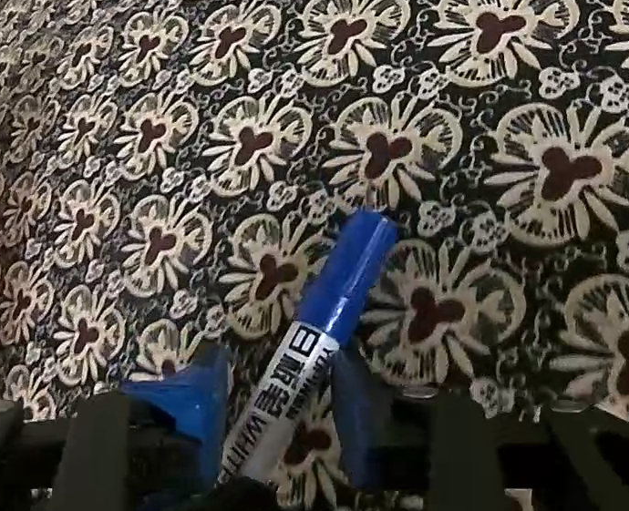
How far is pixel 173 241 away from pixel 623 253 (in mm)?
146

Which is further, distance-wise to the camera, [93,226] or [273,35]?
[93,226]

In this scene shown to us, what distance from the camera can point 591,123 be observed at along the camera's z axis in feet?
0.510

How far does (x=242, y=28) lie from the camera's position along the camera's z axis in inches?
9.57

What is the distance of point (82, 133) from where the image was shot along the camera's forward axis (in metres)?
0.290

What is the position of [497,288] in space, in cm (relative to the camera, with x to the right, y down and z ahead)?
(4.4, 0.8, 15.9)

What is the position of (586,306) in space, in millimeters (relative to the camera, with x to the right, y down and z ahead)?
(61, 12, 145)

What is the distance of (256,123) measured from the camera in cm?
22.5

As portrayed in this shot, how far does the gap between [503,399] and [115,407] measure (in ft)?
0.305

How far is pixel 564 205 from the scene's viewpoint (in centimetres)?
15.4

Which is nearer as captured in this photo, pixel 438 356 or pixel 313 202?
pixel 438 356

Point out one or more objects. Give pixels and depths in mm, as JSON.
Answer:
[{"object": "marker", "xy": [314, 330], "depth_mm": 145}]

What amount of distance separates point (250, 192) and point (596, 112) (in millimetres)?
109

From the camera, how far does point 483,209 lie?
0.548 ft

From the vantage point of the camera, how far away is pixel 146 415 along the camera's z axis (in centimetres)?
9.9

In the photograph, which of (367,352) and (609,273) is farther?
(367,352)

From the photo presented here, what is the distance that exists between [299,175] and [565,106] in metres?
0.083

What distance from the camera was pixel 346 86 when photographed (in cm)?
20.7
